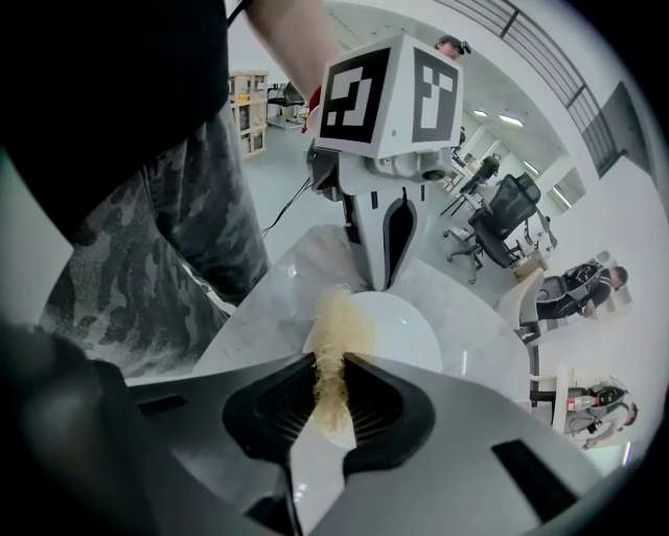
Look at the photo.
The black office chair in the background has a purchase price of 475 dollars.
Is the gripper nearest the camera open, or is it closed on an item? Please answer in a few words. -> Closed on an item.
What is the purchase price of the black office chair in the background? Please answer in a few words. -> 475 dollars.
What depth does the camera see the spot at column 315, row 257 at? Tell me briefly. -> The distance between the lens and the spot at column 315, row 257 is 177 millimetres.
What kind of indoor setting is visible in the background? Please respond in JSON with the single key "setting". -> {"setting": "open workspace or office"}
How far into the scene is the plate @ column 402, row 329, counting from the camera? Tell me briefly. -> From the viewpoint of this photo, the plate @ column 402, row 329 is 159 millimetres away.
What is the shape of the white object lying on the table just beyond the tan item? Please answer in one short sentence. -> The white object is round.
